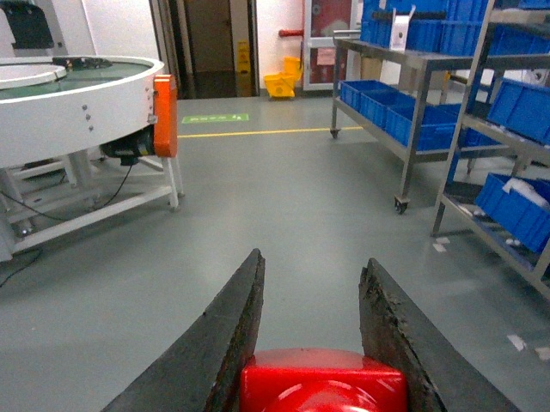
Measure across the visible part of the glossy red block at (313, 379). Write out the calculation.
Physical size ≈ 3.2 cm
Opposite edges: (241, 379), (405, 379)
Apparent size = 405 - 241 = 164 px
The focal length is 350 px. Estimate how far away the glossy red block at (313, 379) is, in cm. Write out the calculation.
Depth = focal length · physical size / apparent size = 350 · 3.2 / 164 = 6.8 cm
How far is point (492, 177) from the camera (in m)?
1.569
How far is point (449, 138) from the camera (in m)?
1.944
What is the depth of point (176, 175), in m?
2.203
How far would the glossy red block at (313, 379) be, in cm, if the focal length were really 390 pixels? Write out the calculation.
Depth = focal length · physical size / apparent size = 390 · 3.2 / 164 = 7.6 cm
